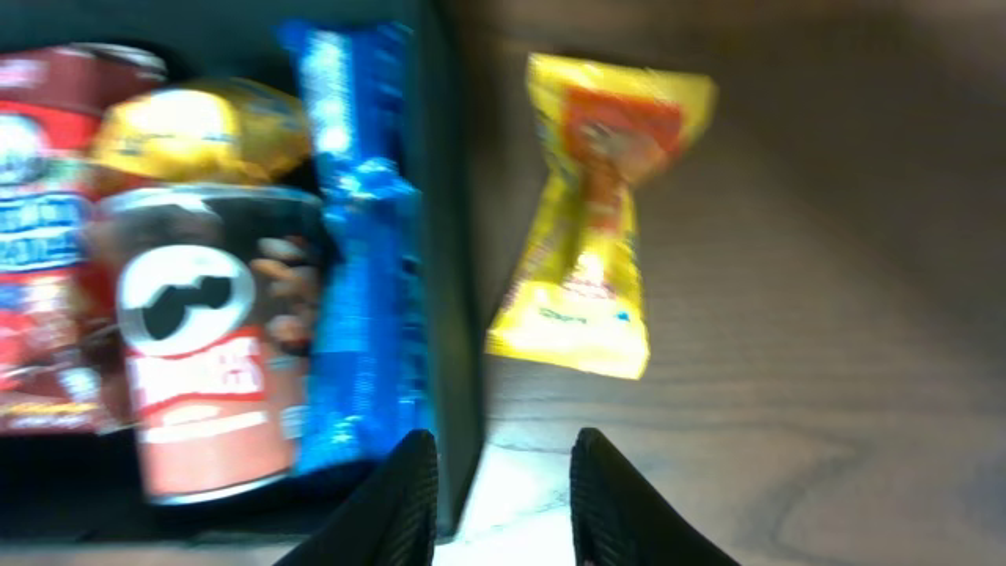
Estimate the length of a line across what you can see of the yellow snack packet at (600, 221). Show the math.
True size ≈ 11.7 cm
Edges: (579, 370), (623, 67)
Size in pixels = √((623 - 579)² + (370 - 67)²) = 306 px
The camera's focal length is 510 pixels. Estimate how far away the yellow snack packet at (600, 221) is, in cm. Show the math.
Depth = focal length × true size / size in pixels = 510 × 11.7 / 306 = 19.5 cm
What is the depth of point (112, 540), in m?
0.157
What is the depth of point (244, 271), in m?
0.169
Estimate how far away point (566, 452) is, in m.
0.222
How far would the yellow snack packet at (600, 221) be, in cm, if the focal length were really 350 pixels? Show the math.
Depth = focal length × true size / size in pixels = 350 × 11.7 / 306 = 13.4 cm
